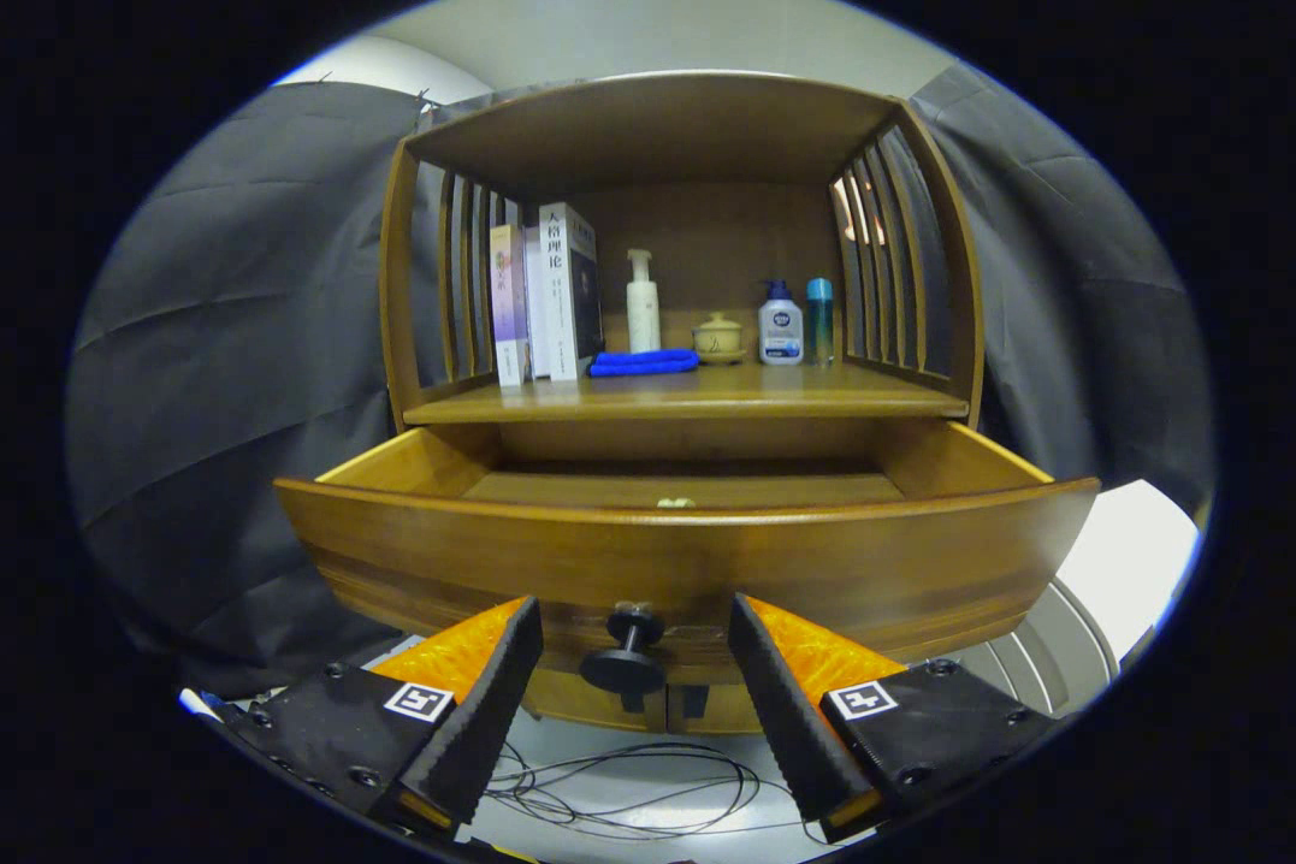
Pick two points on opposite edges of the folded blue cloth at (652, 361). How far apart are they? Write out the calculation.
Physical size ≈ 13.4 cm
Edge pixels: (589, 366), (700, 359)
Size in pixels = √((700 − 589)² + (366 − 359)²) = 111 px
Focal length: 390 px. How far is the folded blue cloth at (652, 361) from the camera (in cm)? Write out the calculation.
Distance = focal length × physical size ÷ size in pixels = 390 × 13.4 ÷ 111 = 47.1 cm
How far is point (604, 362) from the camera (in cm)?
46.6
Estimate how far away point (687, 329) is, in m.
0.598
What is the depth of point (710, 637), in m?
0.162
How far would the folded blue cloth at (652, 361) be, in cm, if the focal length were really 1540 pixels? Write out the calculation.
Distance = focal length × physical size ÷ size in pixels = 1540 × 13.4 ÷ 111 = 185.9 cm
